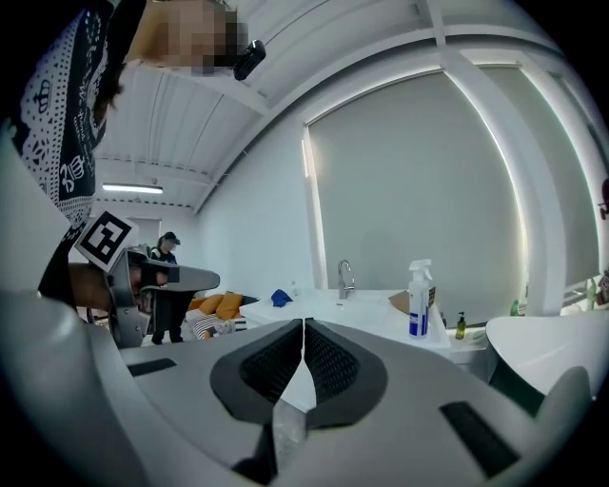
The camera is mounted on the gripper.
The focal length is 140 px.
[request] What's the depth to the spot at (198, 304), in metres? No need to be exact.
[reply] ~2.03 m
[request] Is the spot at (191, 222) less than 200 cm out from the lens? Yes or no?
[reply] no
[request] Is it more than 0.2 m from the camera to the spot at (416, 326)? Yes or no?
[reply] yes
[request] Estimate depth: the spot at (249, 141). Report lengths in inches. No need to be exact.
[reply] ~63 in
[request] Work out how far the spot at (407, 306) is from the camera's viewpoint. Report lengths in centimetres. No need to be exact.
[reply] ~56 cm
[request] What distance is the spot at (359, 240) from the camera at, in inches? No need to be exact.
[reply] ~41 in
